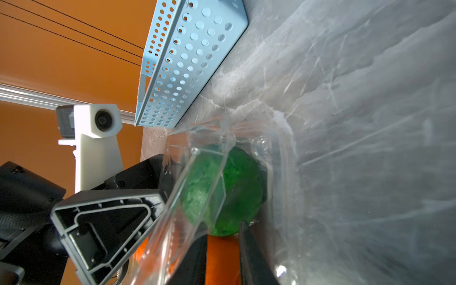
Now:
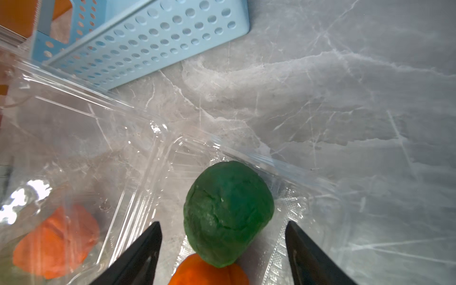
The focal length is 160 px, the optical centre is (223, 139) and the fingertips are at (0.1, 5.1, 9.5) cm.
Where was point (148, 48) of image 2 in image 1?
[182, 79]
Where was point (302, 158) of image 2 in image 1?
[319, 106]
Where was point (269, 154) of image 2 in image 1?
[284, 119]
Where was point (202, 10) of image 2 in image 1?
[200, 29]
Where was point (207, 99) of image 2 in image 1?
[228, 96]
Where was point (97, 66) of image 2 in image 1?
[160, 111]
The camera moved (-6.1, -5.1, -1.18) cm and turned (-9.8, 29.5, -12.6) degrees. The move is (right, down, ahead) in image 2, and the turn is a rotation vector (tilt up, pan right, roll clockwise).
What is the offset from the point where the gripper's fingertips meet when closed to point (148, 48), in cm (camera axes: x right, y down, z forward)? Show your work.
Same point in image 1: (182, 79)
Lens distortion: small
Without the rotation = (182, 79) rotated by (9.8, -29.5, 12.6) degrees = (86, -5)
Parallax in x = 86 - 148 = -62 px
Pixels from centre = 86 - 223 = -137 px
Depth = (focal length · move right - pixels from centre · move ahead) / parallax = (160 · (-6.1) - (-137) · (-1.18)) / (-62) = (-976 - 161.66) / (-62) = -1137.66 / (-62) = 18.3 cm
Right of the camera ≈ -8.7 cm
Down from the camera ≈ -9.7 cm
Offset = (right, down, depth) - fingertips = (-8.7, -9.7, 18.3) - (0.1, 5.1, 9.5) = (-8.8, -14.8, 8.8) cm
Between the fingers? no
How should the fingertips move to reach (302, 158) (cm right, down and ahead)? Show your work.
Same point in image 1: (319, 106)
Lens distortion: small
Without the rotation = (319, 106) rotated by (9.8, -29.5, 12.6) degrees = (236, 95)
Parallax in x = 236 - 302 = -66 px
Pixels from centre = 236 - 223 = 13 px
Depth = (focal length · move right - pixels from centre · move ahead) / parallax = (160 · (-6.1) - 13 · (-1.18)) / (-66) = (-976 - (-15.34)) / (-66) = -960.66 / (-66) = 14.6 cm
Right of the camera ≈ 7.3 cm
Down from the camera ≈ 1.6 cm
Offset = (right, down, depth) - fingertips = (7.3, 1.6, 14.6) - (0.1, 5.1, 9.5) = (7.2, -3.5, 5.1) cm
Between the fingers? no
